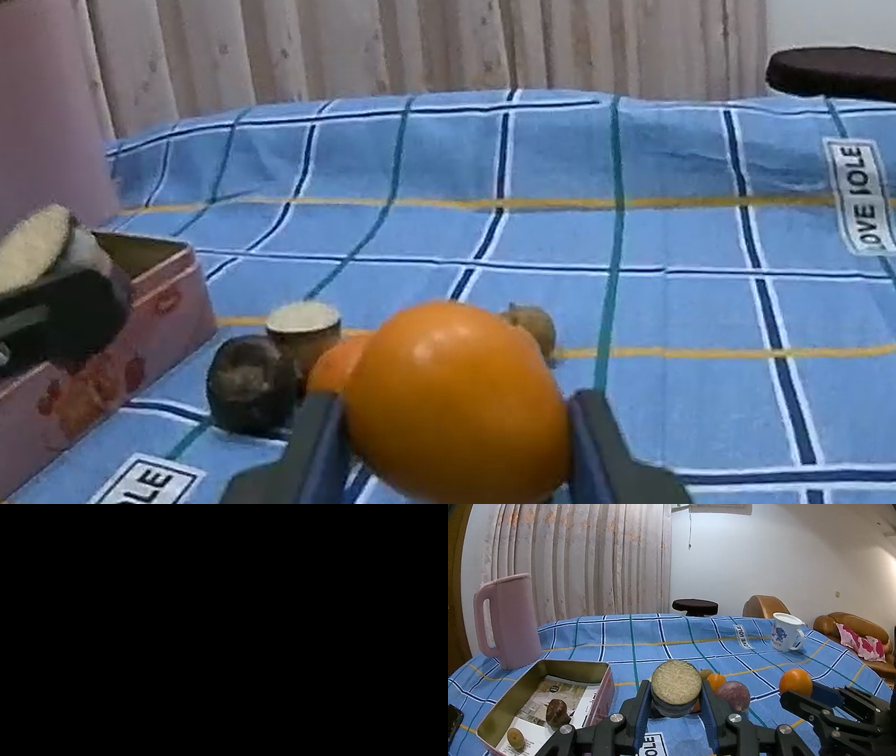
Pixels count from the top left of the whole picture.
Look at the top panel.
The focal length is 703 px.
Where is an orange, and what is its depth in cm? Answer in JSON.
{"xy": [459, 425], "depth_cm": 10.2}
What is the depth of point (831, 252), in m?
0.35
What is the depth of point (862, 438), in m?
0.21
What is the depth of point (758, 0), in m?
2.29
